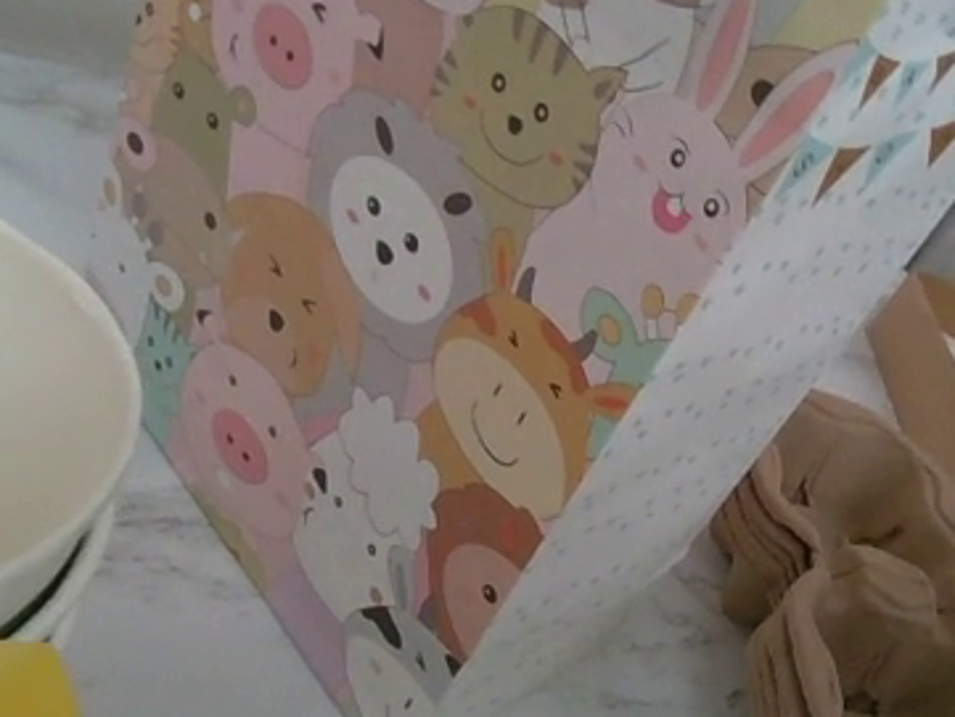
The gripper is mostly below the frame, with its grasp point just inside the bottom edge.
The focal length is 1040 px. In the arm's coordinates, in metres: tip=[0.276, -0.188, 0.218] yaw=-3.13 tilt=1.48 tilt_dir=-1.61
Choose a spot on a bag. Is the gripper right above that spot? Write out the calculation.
Bag: at (564, 91)
Spot straight below the gripper: below the picture
Error right in the picture ~ -0.008 m
Error up in the picture ~ 0.159 m
Picture right, in the arm's axes = (cos(yaw), sin(yaw)) = (cos(-3.13), sin(-3.13)) = (-1.000, -0.012)
Picture up, in the arm's axes = (-sin(yaw), cos(yaw)) = (0.012, -1.000)
Move = error right * picture right + error up * picture up = -0.008 * (-1.000, -0.012) + 0.159 * (0.012, -1.000) = (0.010, -0.159) m
New position = tip + move = (0.276, -0.188) + (0.010, -0.159) = (0.286, -0.347) m
Distance to move = sqrt(0.010**2 + (-0.159)**2) = 0.159 m
Lined up (within 0.02 m)? 0.159 >= 0.02, so no
